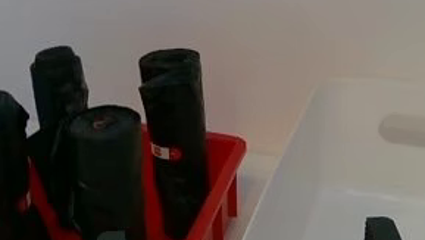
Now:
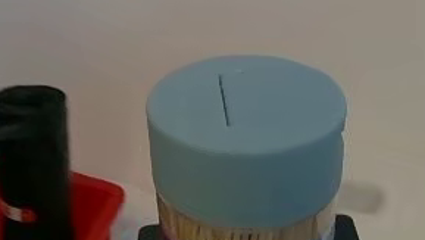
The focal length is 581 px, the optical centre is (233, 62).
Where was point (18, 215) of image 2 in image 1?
[167, 154]
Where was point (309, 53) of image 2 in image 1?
[391, 16]
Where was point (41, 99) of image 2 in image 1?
[181, 56]
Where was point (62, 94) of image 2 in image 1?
[196, 53]
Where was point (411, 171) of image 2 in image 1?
out of view
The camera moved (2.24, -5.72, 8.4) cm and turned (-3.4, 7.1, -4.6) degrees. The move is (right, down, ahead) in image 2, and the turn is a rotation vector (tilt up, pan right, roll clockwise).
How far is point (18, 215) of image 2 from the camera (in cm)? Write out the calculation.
Match in image 1: (167, 154)
Lens distortion: small
Corrected for the turn = (167, 154) rotated by (3.4, -7.1, 4.6) degrees = (88, 112)
Disparity in y = 112 − 215 = -103 px
Pixels from centre = 112 − 62 = 50 px
Depth = (focal length × move down − pixels from centre × move ahead) ÷ disparity = (581 × (-5.72) − 50 × 8.4) ÷ (-103) = (-3323.32 − 420) ÷ (-103) = -3743.32 ÷ (-103) = 36.3 cm
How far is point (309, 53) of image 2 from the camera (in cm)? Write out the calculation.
Match in image 1: (391, 16)
Lens distortion: small
Corrected for the turn = (391, 16) rotated by (3.4, -7.1, 4.6) degrees = (321, -8)
Disparity in y = -8 − 53 = -61 px
Pixels from centre = -8 − 62 = -70 px
Depth = (focal length × move down − pixels from centre × move ahead) ÷ disparity = (581 × (-5.72) − (-70) × 8.4) ÷ (-61) = (-3323.32 − (-588)) ÷ (-61) = -2735.32 ÷ (-61) = 44.8 cm
